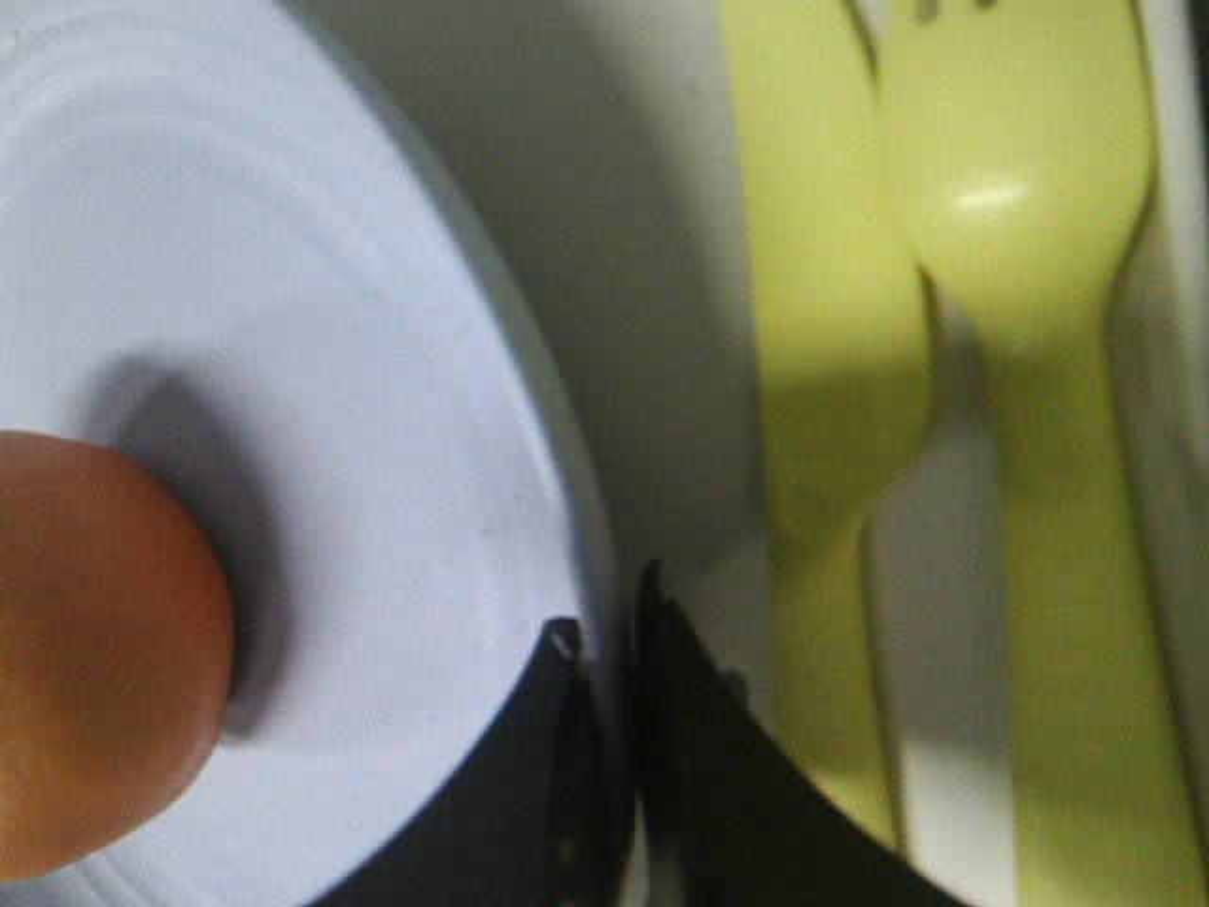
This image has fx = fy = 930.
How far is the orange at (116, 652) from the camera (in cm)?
15.5
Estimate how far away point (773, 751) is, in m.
0.082
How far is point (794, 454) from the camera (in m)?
0.119
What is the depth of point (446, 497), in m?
0.143
